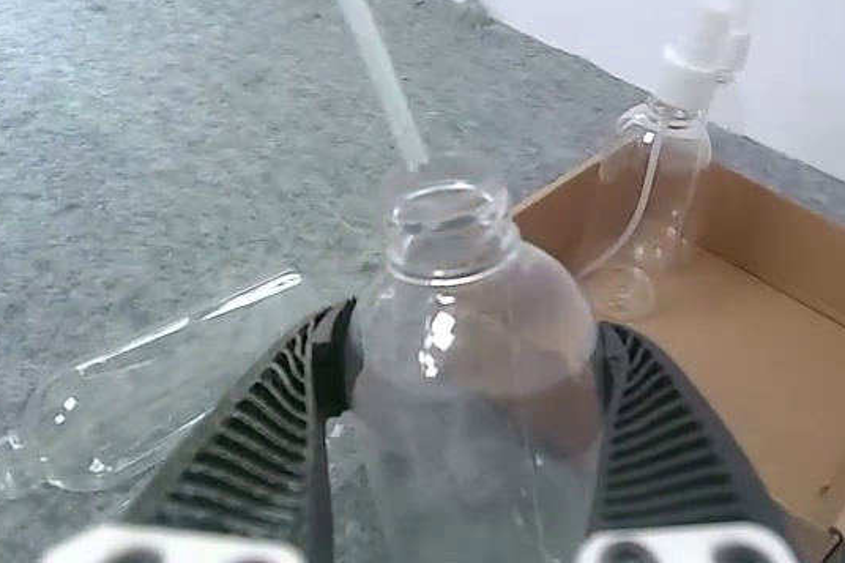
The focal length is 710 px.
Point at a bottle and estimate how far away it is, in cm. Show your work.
Position in the image: (476, 409)
Opposite edges: (358, 358), (591, 358)
Size in the image = 591 - 358 = 233 px
Physical size ~ 3.8 cm
Distance = focal length * physical size / size in the image = 710 * 3.8 / 233 = 11.6 cm
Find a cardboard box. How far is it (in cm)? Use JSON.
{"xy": [803, 327], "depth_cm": 33.5}
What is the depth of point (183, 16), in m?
0.522
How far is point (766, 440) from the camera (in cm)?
28.4
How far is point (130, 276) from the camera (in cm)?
31.3
